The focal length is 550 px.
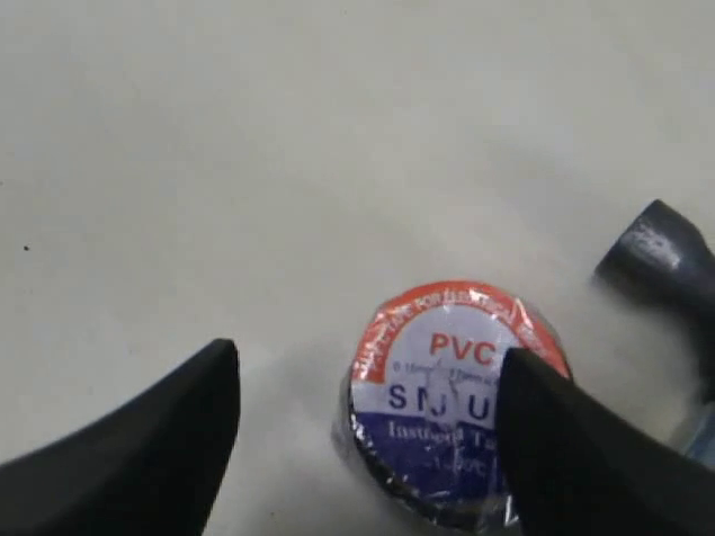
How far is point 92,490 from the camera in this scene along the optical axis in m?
0.06

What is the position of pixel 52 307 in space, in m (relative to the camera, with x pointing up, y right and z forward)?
(-0.011, -0.088, 0.161)

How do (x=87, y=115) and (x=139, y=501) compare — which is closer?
(x=139, y=501)

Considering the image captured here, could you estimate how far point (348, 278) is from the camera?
0.16 metres

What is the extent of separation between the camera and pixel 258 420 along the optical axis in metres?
0.15

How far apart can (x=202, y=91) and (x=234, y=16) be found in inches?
1.39

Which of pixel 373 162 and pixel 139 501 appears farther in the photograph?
pixel 373 162

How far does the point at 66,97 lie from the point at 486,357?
0.17 m

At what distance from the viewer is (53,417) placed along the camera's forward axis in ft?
0.49

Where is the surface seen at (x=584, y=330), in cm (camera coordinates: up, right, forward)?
(-1.7, 6.1, 15.1)

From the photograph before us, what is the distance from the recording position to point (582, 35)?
190 mm

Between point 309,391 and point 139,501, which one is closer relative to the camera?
point 139,501

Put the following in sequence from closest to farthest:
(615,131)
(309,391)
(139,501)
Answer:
(139,501), (309,391), (615,131)

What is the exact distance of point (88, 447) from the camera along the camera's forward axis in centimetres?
7.4

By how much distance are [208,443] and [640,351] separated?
11.1 centimetres

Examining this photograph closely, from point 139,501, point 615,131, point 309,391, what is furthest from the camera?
point 615,131

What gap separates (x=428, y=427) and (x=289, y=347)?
0.168ft

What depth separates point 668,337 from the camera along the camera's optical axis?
147mm

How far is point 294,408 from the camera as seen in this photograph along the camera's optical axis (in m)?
0.15

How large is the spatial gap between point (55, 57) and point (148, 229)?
0.272 ft

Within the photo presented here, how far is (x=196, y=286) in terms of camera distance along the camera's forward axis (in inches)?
6.37

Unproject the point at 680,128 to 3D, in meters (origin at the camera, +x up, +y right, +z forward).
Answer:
(0.044, 0.101, 0.174)

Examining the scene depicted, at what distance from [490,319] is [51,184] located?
5.66 inches
